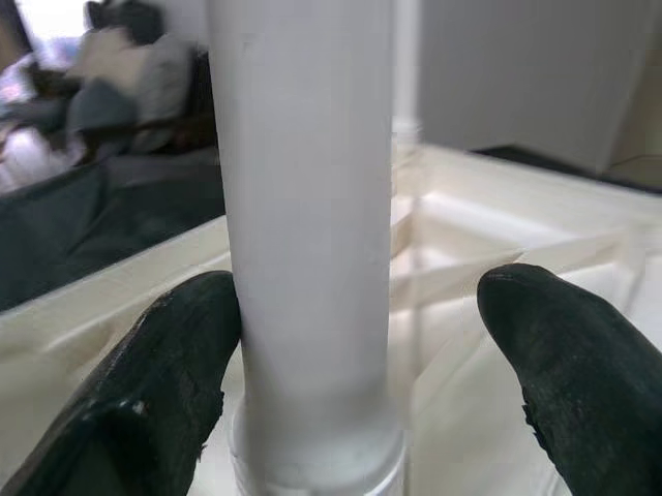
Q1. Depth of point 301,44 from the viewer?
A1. 0.068 metres

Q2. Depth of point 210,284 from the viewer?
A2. 0.083 metres

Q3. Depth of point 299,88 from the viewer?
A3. 0.071 metres

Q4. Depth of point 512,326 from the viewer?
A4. 0.086 metres

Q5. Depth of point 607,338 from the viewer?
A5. 0.067 metres

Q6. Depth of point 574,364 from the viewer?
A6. 0.068 metres

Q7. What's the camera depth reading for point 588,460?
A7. 0.065 metres

